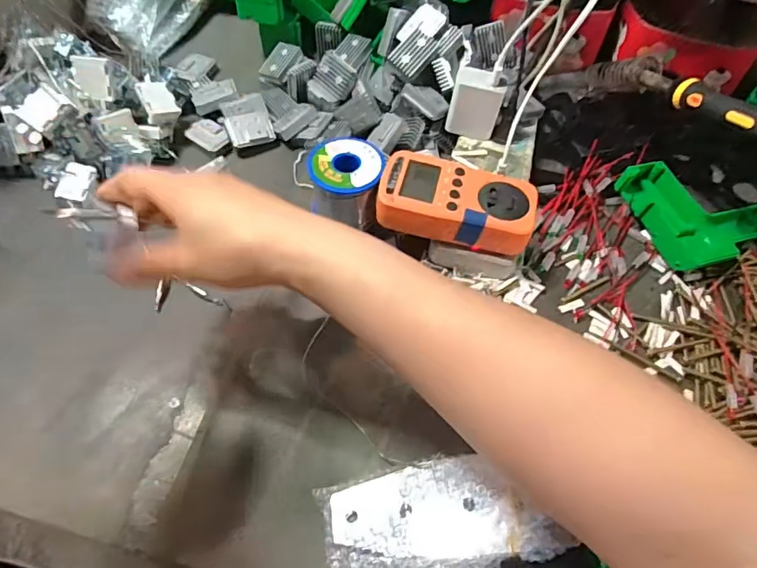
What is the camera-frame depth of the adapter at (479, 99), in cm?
47.5
